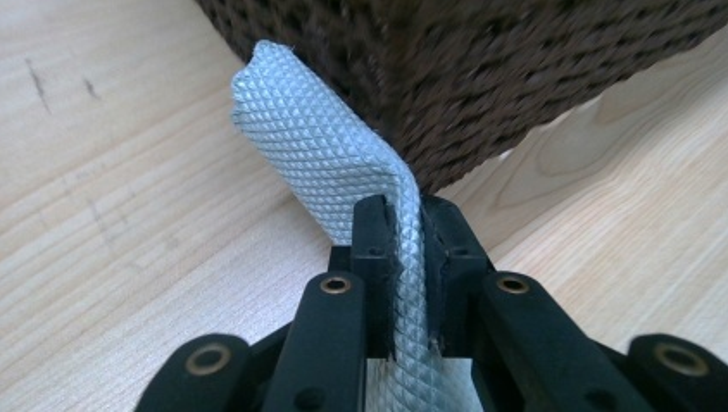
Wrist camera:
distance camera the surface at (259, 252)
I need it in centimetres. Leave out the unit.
15.0

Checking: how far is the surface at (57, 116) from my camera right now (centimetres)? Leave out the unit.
17.9

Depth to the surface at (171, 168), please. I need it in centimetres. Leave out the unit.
16.6

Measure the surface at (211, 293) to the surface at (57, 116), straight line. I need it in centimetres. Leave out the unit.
12.3

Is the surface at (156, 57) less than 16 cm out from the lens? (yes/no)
No.

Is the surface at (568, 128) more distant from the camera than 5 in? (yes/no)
Yes.

